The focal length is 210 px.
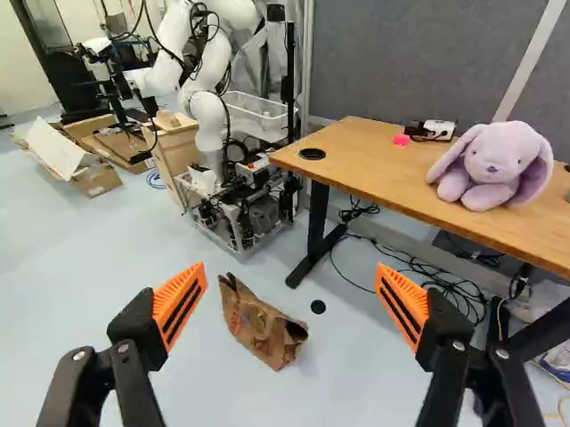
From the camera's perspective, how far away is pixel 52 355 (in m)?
0.844

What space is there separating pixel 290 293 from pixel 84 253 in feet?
4.142

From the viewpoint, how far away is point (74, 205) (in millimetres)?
1609

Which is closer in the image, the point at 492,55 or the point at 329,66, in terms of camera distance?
the point at 492,55

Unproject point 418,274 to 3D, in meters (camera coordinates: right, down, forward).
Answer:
(0.697, 0.291, 1.176)

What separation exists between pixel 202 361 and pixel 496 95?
57.25 inches

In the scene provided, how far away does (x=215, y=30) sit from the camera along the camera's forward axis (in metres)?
0.735

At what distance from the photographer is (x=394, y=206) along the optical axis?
1.665ft

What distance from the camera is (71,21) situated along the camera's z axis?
4.003 metres

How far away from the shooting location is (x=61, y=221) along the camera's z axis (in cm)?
147.9

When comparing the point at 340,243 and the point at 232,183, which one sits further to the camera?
the point at 340,243

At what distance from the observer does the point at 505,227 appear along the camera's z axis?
434 millimetres

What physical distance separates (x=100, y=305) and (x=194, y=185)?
2.439ft

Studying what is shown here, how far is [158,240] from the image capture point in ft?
4.403

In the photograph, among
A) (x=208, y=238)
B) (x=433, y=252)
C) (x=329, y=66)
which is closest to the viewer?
(x=329, y=66)

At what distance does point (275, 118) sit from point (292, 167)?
0.415m

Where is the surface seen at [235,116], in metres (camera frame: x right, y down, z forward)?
(-0.276, -0.511, 1.033)
